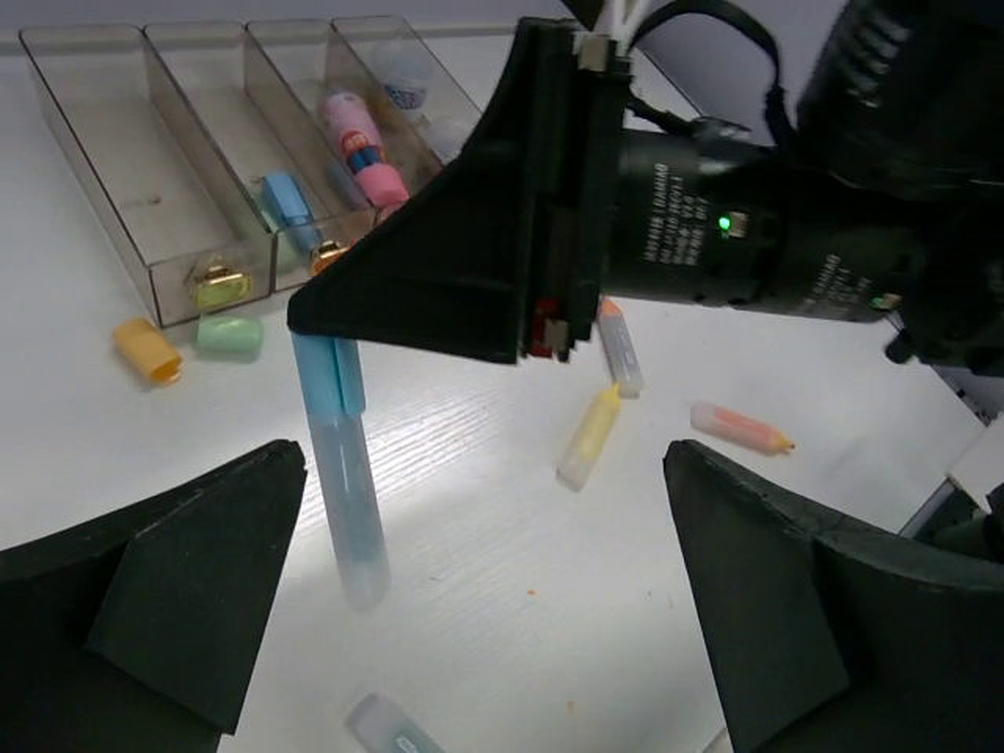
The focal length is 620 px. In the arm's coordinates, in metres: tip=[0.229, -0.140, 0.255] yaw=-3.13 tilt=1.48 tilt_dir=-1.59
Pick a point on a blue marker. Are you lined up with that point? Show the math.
Blue marker: pixel (330, 367)
Spot straight below the gripper: (348, 643)
Offset right in the picture ≈ -0.038 m
Offset up in the picture ≈ 0.053 m
Picture right, in the arm's axes = (cos(yaw), sin(yaw)) = (cos(-3.13), sin(-3.13)) = (-1.000, -0.012)
Picture up, in the arm's axes = (-sin(yaw), cos(yaw)) = (0.012, -1.000)
Move = offset right × picture right + offset up × picture up = -0.038 × (-1.000, -0.012) + 0.053 × (0.012, -1.000) = (0.039, -0.053) m
Target = tip + move = (0.229, -0.140) + (0.039, -0.053) = (0.268, -0.193) m
Length of the move = √(0.039² + (-0.053)²) = 0.066 m
Lined up (within 0.02 m)? 0.066 ≥ 0.02, so no
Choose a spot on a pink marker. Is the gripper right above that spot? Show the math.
Pink marker: pixel (353, 134)
Spot straight below the gripper: (348, 643)
Offset right in the picture ≈ -0.055 m
Offset up in the picture ≈ 0.384 m
Picture right, in the arm's axes = (cos(yaw), sin(yaw)) = (cos(-3.13), sin(-3.13)) = (-1.000, -0.012)
Picture up, in the arm's axes = (-sin(yaw), cos(yaw)) = (0.012, -1.000)
Move = offset right × picture right + offset up × picture up = -0.055 × (-1.000, -0.012) + 0.384 × (0.012, -1.000) = (0.060, -0.383) m
Target = tip + move = (0.229, -0.140) + (0.060, -0.383) = (0.289, -0.523) m
Length of the move = √(0.060² + (-0.383)²) = 0.388 m
Lined up (within 0.02 m)? 0.388 ≥ 0.02, so no
